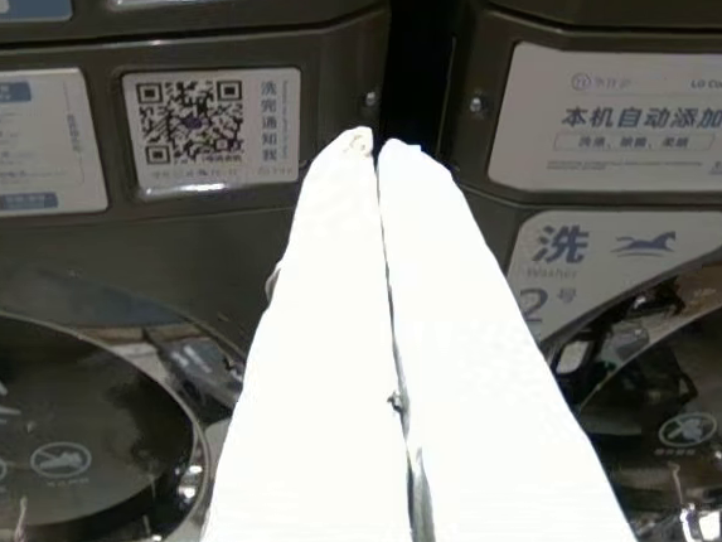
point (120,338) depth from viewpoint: 61.9cm.
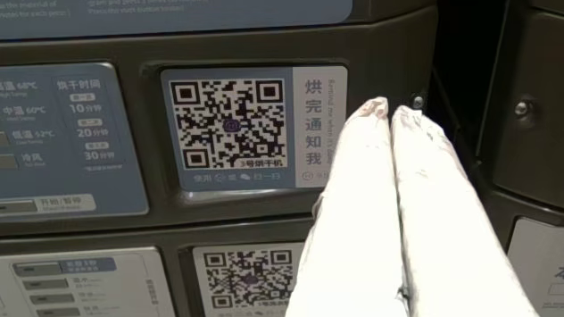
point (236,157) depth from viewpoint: 35.0cm.
